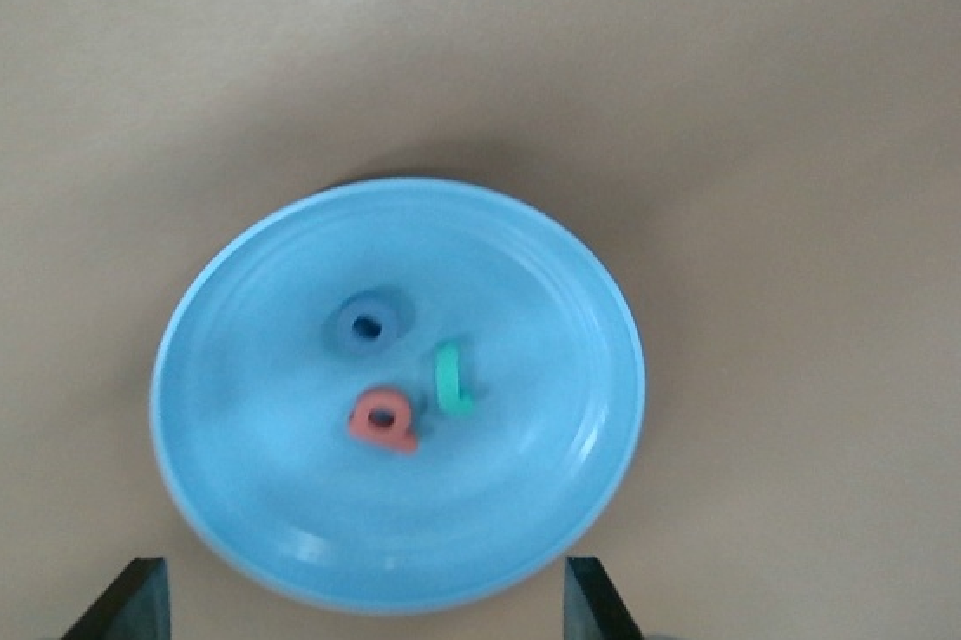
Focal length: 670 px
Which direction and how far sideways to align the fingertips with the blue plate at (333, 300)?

21 mm to the left

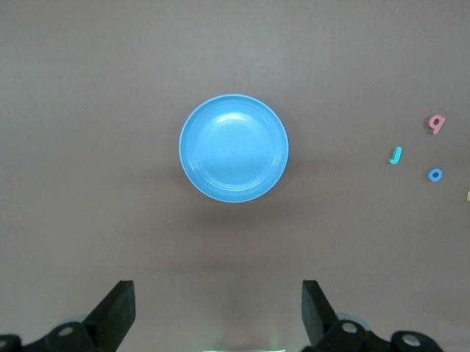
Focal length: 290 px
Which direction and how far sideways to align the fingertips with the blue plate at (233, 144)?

3 mm to the right

